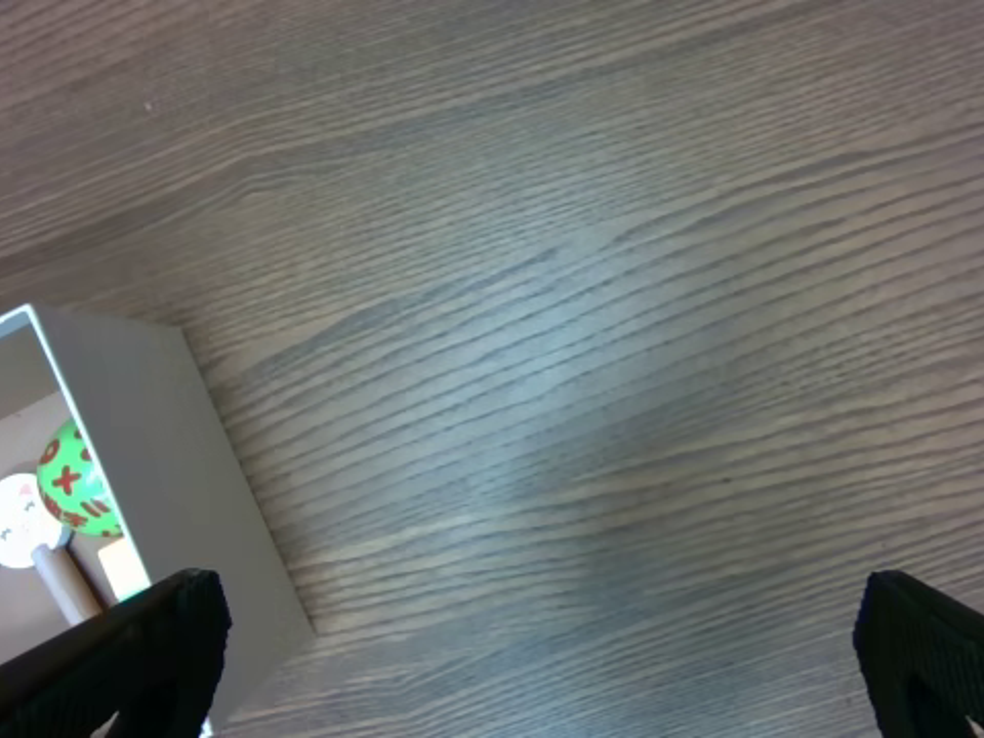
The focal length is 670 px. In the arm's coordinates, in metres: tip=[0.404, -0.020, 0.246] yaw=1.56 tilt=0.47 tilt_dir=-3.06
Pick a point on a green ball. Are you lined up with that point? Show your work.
Green ball: at (74, 493)
Spot straight below the gripper: (555, 452)
Error right in the picture ≈ -0.216 m
Error up in the picture ≈ -0.017 m
Picture right, in the arm's axes = (cos(yaw), sin(yaw)) = (cos(1.56), sin(1.56)) = (0.011, 1.000)
Picture up, in the arm's axes = (-sin(yaw), cos(yaw)) = (-1.000, 0.011)
Move = error right × picture right + error up × picture up = -0.216 × (0.011, 1.000) + (-0.017) × (-1.000, 0.011) = (0.015, -0.216) m
Goal = tip + move = (0.404, -0.020) + (0.015, -0.216) = (0.419, -0.236) m
Length of the move = √(0.015² + (-0.216)²) = 0.217 m
Lined up (within 0.02 m)? 0.217 ≥ 0.02, so no
